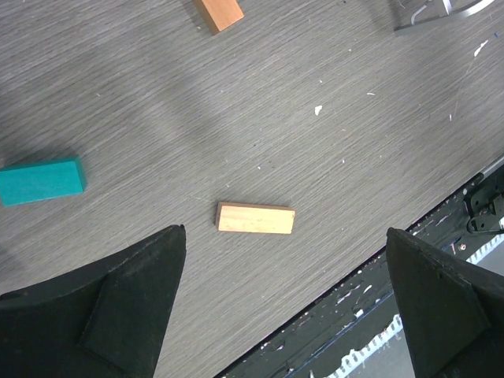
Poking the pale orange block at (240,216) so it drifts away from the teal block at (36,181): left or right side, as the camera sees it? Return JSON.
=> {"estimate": "left"}
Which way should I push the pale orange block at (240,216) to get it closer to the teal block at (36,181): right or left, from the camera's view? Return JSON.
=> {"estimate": "left"}
